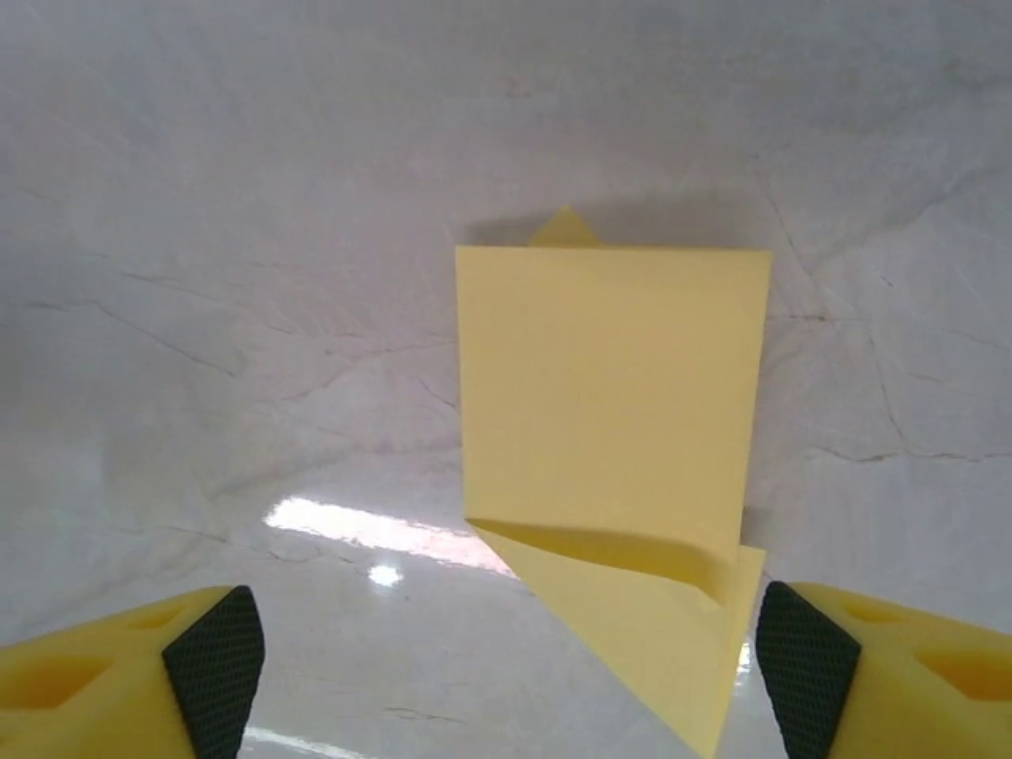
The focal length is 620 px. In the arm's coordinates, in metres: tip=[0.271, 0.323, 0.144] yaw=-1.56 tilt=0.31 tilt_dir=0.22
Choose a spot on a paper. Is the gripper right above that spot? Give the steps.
Paper: pixel (609, 427)
Going straight down, the gripper lands at: (530, 428)
Offset right in the picture: about 0.027 m
Offset up in the picture: about 0.002 m
Picture right, in the arm's axes = (cos(yaw), sin(yaw)) = (cos(-1.56), sin(-1.56)) = (0.011, -1.000)
Picture up, in the arm's axes = (-sin(yaw), cos(yaw)) = (1.000, 0.011)
Move = offset right * picture right + offset up * picture up = 0.027 * (0.011, -1.000) + 0.002 * (1.000, 0.011) = (0.002, -0.027) m
Goal = tip + move = (0.271, 0.323) + (0.002, -0.027) = (0.273, 0.296) m
Length of the move = sqrt(0.002^2 + (-0.027)^2) = 0.027 m
Lined up (within 0.02 m)? 0.027 >= 0.02, so no
